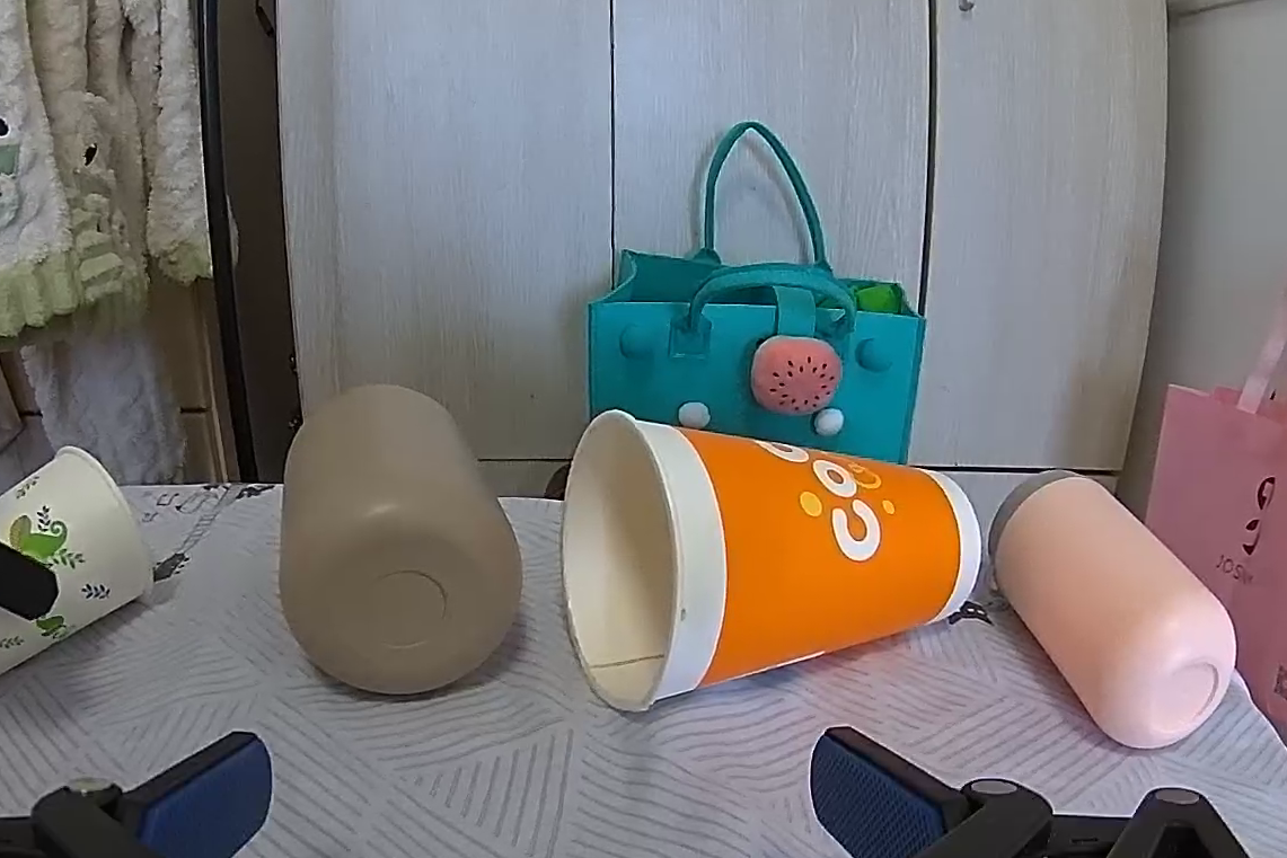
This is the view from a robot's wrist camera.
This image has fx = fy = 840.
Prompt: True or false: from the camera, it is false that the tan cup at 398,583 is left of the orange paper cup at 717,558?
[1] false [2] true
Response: 1

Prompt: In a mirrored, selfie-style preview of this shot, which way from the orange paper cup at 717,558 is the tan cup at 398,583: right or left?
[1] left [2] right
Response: 2

